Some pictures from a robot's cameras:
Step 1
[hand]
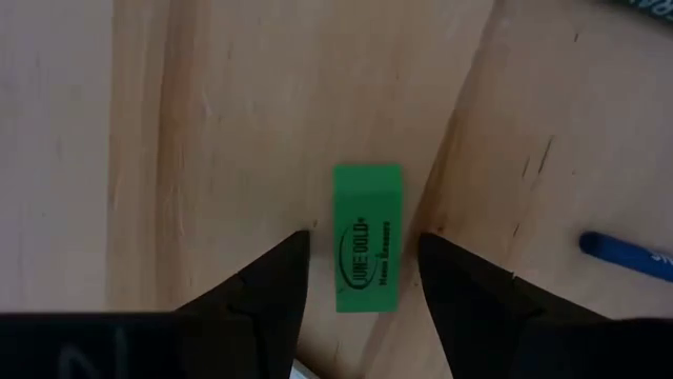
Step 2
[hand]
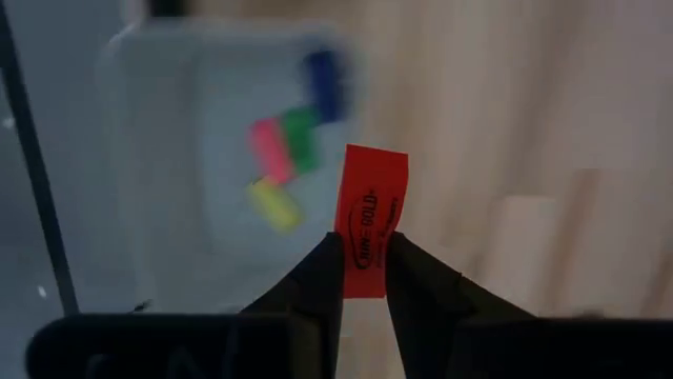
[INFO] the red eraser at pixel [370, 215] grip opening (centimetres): 2
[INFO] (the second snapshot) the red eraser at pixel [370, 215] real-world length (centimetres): 4
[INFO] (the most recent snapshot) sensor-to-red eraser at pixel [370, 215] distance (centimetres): 10
